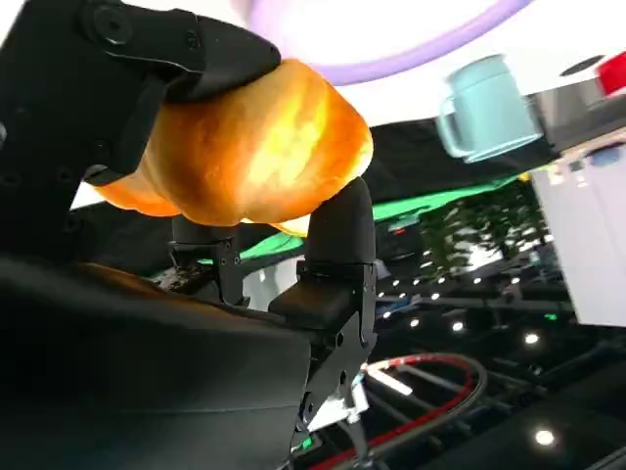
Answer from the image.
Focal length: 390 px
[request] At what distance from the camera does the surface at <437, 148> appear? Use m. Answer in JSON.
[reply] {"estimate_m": 0.94}
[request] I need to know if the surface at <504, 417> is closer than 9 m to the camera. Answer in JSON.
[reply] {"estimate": true}
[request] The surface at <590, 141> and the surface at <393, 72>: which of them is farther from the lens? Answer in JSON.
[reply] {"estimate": "surface at <590, 141>"}
